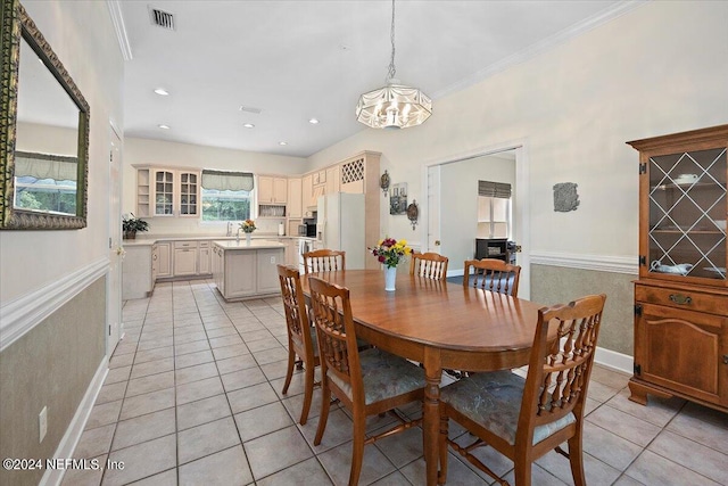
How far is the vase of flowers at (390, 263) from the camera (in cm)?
223.8
